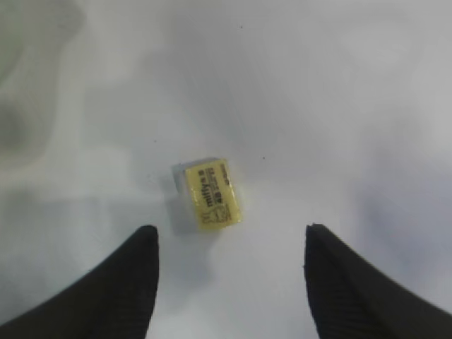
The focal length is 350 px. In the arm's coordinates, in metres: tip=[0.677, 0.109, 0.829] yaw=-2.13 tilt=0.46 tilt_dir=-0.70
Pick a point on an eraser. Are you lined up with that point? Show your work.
Eraser: pixel (209, 195)
Where the gripper would land: (223, 230)
Error right in the picture: about -0.008 m
Error up in the picture: about 0.018 m
Picture right, in the arm's axes = (cos(yaw), sin(yaw)) = (cos(-2.13), sin(-2.13)) = (-0.531, -0.848)
Picture up, in the arm's axes = (-sin(yaw), cos(yaw)) = (0.848, -0.531)
Move = error right * picture right + error up * picture up = -0.008 * (-0.531, -0.848) + 0.018 * (0.848, -0.531) = (0.020, -0.003) m
Target = tip + move = (0.677, 0.109) + (0.020, -0.003) = (0.697, 0.106) m
Length of the move = sqrt(0.020^2 + (-0.003)^2) = 0.02022 m
Lined up (within 0.02 m)? 0.02022 >= 0.02, so no
